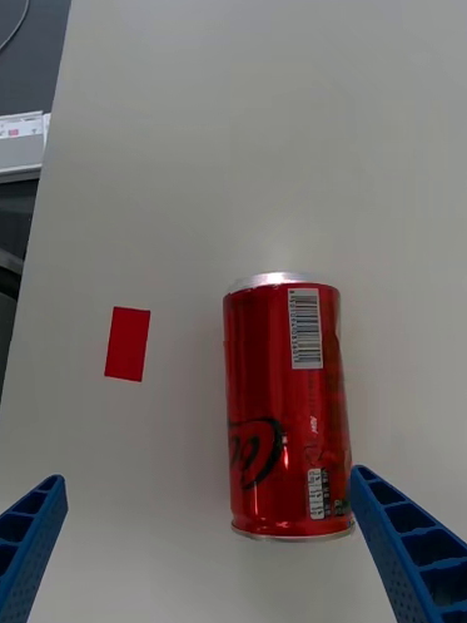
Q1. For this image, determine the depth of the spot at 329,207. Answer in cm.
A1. The camera is 26.1cm from the spot at 329,207.

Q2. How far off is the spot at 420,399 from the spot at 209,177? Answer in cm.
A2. Estimated: 15.5cm.

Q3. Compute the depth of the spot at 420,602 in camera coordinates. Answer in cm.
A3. 9.3cm or so.

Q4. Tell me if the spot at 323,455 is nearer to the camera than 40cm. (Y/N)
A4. Y

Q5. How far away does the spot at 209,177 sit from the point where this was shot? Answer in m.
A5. I'd say 0.261m.

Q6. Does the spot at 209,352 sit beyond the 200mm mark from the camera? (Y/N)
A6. Y

